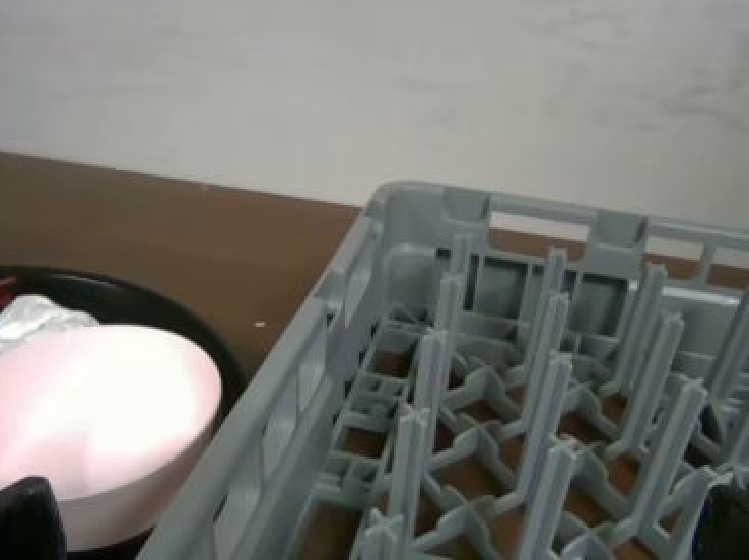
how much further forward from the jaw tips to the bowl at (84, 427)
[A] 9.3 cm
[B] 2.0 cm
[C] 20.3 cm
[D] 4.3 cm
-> C
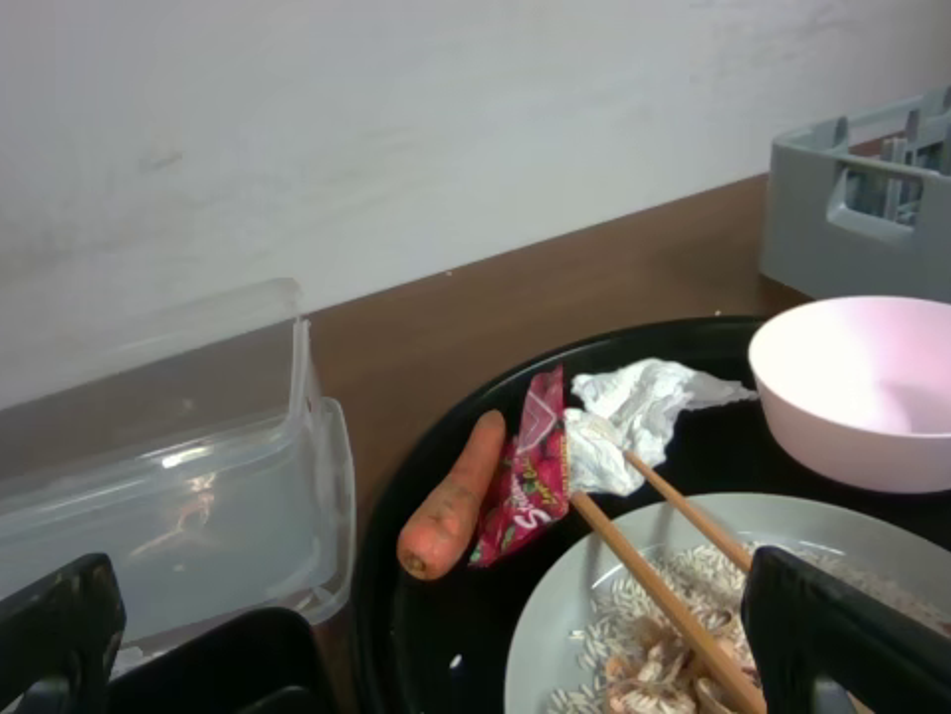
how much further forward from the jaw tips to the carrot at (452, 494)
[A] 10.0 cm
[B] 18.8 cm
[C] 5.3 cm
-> B
